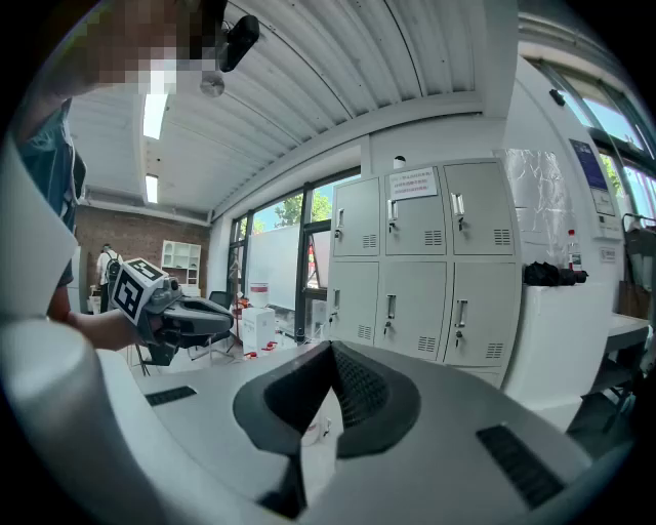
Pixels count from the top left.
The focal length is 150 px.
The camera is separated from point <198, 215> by 3.3 metres.
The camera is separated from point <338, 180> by 1.9 metres.
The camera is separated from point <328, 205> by 2.0 metres.
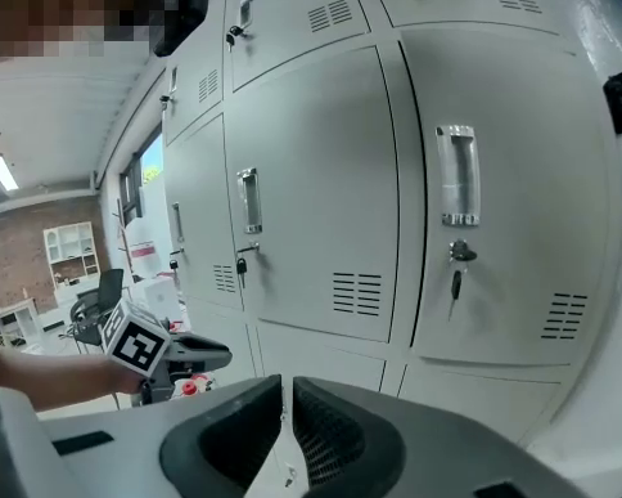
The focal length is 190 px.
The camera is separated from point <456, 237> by 0.2 metres.
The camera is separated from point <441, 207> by 0.2 metres.
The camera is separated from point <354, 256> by 0.3 metres.
